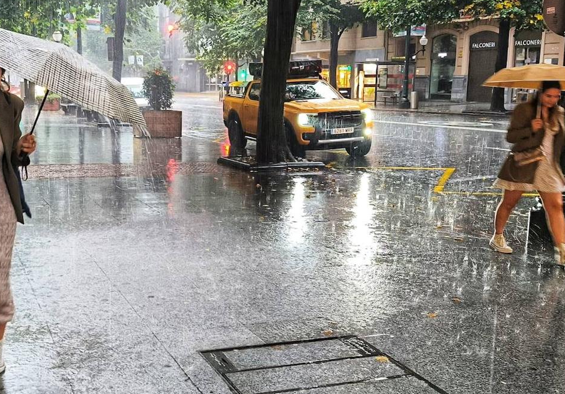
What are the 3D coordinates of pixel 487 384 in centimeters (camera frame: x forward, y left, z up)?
(414, -118, -108)

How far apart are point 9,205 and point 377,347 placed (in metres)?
2.47

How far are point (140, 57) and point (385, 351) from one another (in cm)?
6222

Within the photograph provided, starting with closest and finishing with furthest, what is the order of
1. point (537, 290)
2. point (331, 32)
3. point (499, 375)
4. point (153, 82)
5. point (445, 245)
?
point (499, 375)
point (537, 290)
point (445, 245)
point (153, 82)
point (331, 32)

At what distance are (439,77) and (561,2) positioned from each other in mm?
41097

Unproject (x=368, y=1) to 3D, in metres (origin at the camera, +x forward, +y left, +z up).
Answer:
(37.19, -4.46, 10.16)

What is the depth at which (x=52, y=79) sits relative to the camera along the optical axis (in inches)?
136

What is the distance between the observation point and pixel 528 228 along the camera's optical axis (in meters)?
7.74

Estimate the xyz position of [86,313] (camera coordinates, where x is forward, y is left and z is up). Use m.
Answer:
(5.18, 1.43, -0.85)

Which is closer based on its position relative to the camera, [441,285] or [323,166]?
[441,285]

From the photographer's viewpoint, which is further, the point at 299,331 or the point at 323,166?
the point at 323,166

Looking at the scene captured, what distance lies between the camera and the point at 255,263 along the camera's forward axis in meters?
6.72

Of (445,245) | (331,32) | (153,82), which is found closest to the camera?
(445,245)

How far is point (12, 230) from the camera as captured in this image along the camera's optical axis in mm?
3947

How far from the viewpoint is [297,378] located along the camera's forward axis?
420 centimetres

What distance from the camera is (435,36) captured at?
46.6 m

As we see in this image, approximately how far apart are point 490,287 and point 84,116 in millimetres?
27509

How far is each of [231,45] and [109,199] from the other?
35165mm

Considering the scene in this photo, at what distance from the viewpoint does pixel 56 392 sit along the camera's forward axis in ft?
12.7

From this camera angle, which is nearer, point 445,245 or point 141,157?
point 445,245

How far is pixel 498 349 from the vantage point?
4692mm

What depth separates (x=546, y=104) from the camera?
6682mm

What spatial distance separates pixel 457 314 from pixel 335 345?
1.18 m
